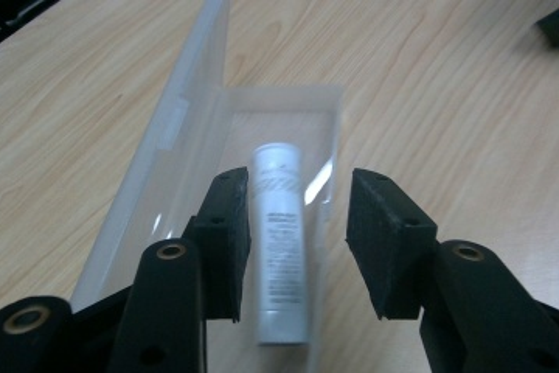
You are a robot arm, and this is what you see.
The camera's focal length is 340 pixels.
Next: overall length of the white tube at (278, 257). about 8.3 centimeters
